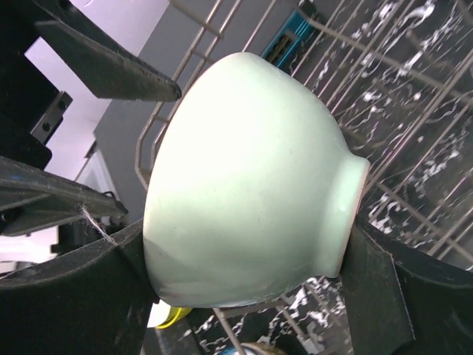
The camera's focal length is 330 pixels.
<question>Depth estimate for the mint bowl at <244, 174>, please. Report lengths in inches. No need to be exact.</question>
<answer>Roughly 4 inches</answer>
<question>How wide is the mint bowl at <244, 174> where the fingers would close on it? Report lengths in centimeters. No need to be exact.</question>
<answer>Roughly 7 centimeters</answer>
